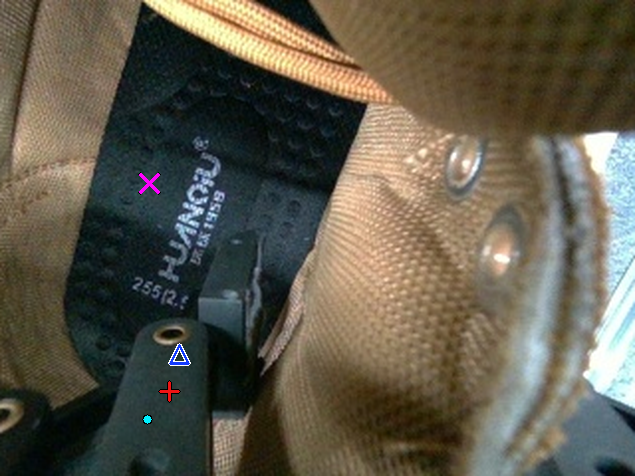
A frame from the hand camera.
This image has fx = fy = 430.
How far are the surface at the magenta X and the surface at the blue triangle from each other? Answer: ~3.3 in
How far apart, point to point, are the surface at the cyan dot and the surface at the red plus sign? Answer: My estimate is 0.2 in.
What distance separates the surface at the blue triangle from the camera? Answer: It's 2.7 in away.
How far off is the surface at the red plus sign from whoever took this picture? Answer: Roughly 2.4 in.
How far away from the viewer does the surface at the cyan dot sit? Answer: Somewhere near 2.2 in.
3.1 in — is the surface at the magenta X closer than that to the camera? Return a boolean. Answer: False
